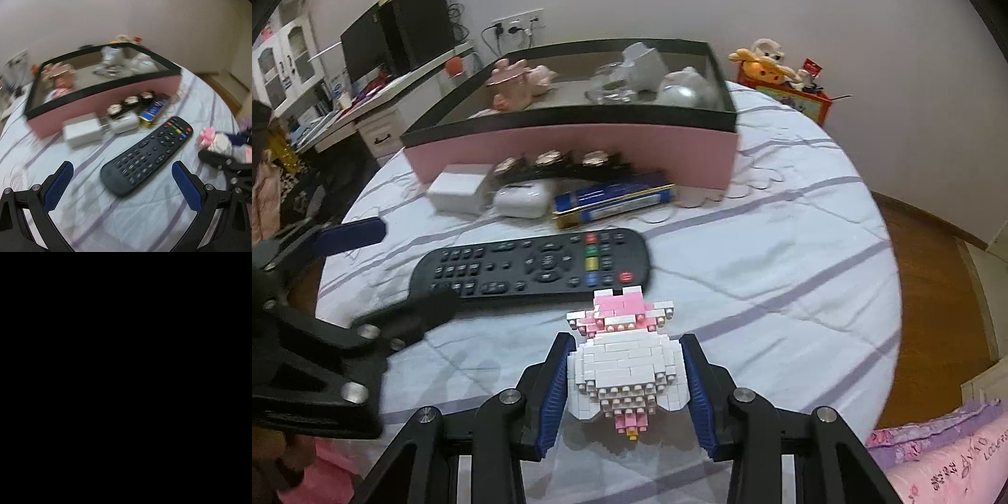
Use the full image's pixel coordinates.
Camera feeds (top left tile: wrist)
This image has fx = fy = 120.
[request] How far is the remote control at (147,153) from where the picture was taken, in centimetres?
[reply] 13.9 centimetres
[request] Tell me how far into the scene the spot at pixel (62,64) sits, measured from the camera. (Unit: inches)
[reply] 10.9 inches
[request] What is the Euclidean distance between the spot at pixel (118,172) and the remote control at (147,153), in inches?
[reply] 1.6 inches
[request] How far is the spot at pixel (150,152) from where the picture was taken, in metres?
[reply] 0.139 metres
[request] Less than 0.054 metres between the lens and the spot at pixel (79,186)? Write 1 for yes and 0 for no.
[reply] 0
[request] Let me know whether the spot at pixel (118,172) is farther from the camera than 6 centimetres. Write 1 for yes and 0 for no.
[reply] 1
